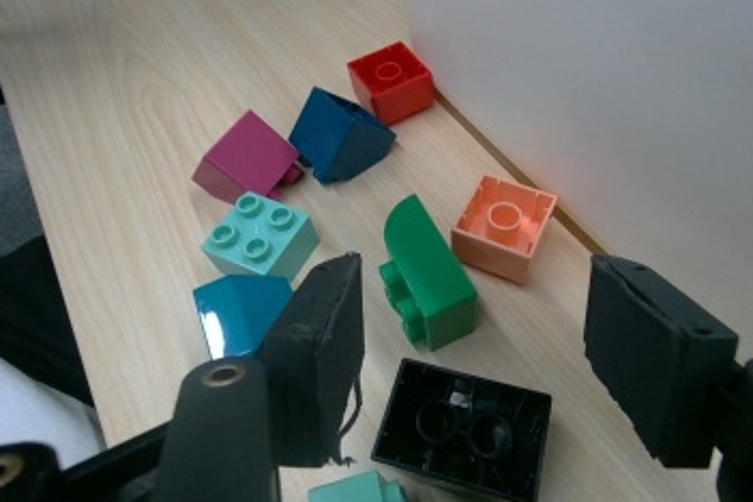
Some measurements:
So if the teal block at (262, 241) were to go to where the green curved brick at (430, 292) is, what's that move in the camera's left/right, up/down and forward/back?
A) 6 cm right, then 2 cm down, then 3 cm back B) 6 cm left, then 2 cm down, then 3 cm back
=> A) 6 cm right, then 2 cm down, then 3 cm back
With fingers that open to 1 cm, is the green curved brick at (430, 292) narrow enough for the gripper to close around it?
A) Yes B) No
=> B) No
